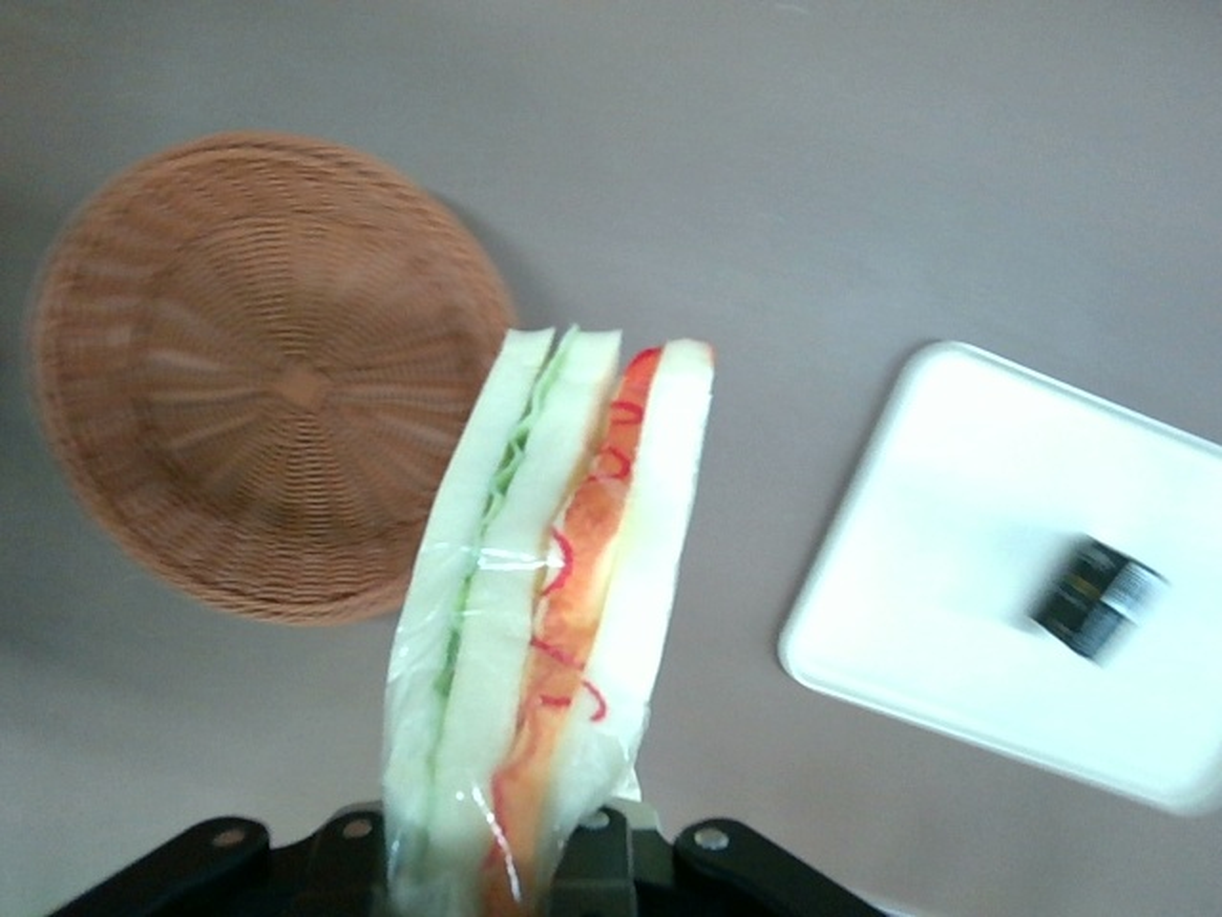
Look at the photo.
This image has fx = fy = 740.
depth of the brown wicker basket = 0.477 metres
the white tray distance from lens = 0.512 metres
